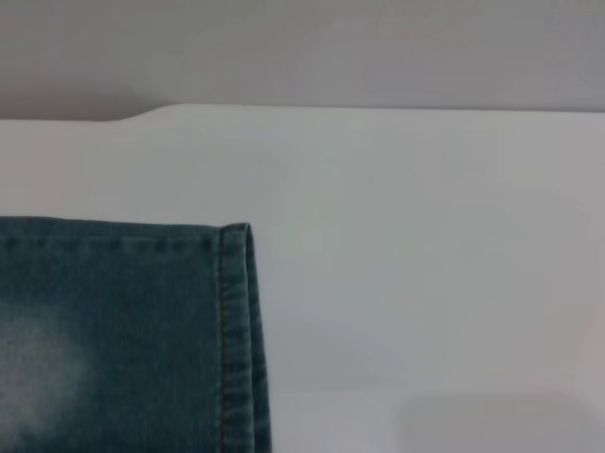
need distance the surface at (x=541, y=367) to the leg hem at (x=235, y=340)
6.7 inches
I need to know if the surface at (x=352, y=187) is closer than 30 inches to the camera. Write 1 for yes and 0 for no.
1
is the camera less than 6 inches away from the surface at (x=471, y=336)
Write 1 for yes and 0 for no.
0
